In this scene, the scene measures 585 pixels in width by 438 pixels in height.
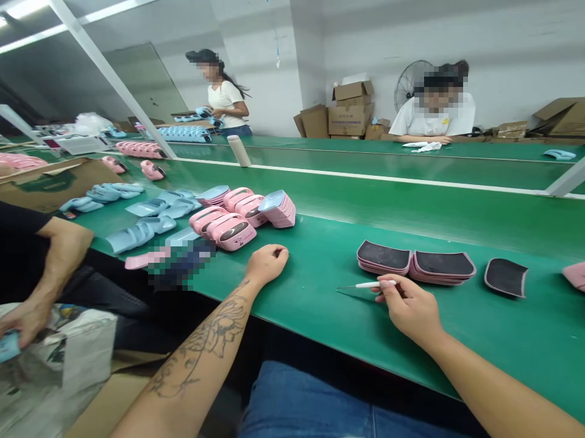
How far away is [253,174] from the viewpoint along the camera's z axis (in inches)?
44.17

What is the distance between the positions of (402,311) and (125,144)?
2.052 meters

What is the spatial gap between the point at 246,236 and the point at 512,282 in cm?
63.2

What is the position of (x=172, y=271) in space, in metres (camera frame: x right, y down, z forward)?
(-0.304, 0.180, 0.533)

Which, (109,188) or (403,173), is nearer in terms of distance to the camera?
(109,188)

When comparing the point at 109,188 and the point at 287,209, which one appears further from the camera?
the point at 109,188

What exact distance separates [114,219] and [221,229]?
556 mm

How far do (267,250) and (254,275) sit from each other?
76 mm

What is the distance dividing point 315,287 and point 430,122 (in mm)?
1368

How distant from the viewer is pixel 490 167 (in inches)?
38.89

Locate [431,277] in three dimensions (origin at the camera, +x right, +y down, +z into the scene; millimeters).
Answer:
(282, 158, 355)

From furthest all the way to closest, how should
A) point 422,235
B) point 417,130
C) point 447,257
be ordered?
point 417,130
point 422,235
point 447,257

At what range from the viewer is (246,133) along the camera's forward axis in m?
2.000

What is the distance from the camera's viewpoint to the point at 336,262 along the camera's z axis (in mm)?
467

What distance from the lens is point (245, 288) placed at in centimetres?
40.3

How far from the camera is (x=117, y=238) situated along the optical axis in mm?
687

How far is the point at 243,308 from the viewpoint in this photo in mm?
376

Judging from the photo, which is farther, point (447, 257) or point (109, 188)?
point (109, 188)

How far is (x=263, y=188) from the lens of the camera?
3.609 ft

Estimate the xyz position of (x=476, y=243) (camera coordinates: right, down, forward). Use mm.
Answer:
(486, 87, 451)

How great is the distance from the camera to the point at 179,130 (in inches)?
70.86

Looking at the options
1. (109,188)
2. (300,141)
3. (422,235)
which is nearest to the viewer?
(422,235)

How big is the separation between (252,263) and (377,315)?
29.3 cm
